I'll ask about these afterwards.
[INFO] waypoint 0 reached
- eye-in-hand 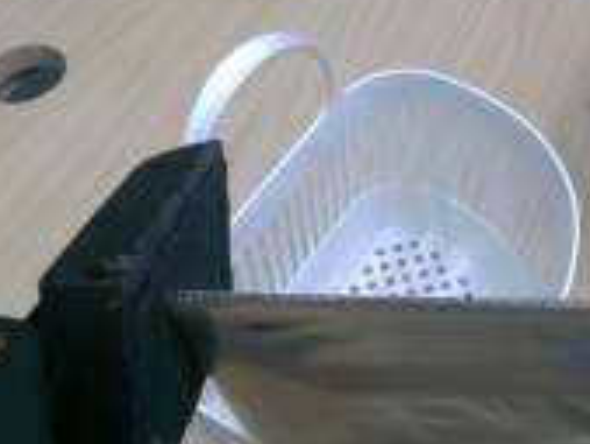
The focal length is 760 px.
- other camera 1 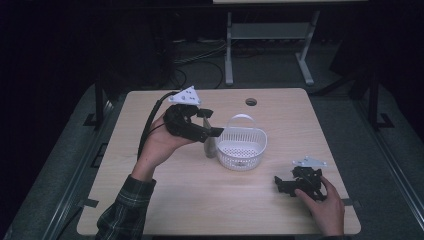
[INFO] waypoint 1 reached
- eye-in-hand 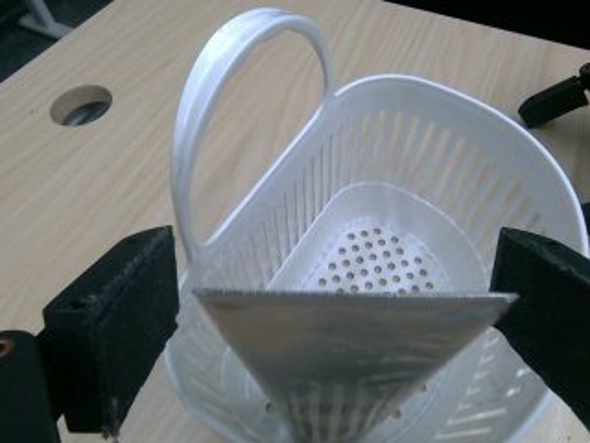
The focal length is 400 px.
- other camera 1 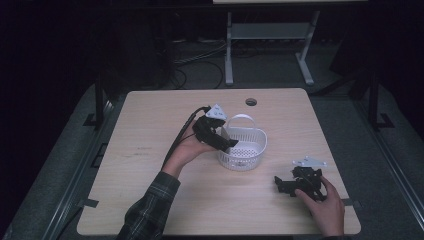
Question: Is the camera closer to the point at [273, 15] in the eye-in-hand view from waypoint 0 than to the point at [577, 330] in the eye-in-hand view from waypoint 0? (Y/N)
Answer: N

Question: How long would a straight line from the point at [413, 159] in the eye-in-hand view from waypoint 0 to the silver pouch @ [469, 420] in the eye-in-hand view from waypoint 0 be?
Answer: ~10.7 inches

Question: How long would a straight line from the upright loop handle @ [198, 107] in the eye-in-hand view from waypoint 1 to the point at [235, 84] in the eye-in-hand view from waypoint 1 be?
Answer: Somewhere around 9.9 inches.

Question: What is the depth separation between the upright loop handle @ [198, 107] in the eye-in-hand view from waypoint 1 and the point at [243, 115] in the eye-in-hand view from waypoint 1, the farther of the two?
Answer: It's 8.4 inches deeper.

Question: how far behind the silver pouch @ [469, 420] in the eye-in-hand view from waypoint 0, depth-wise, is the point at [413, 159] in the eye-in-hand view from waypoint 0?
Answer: 10.4 inches more distance.

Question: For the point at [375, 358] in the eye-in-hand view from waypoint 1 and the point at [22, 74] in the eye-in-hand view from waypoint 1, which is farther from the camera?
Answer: The point at [22, 74] in the eye-in-hand view from waypoint 1 is more distant.

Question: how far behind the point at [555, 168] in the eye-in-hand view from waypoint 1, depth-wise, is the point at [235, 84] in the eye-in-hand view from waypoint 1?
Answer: About 7.4 inches further away.

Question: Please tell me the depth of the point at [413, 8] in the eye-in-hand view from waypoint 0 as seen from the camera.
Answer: About 18.7 inches.

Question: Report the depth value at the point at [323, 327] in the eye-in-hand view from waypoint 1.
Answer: It's 2.9 inches away.

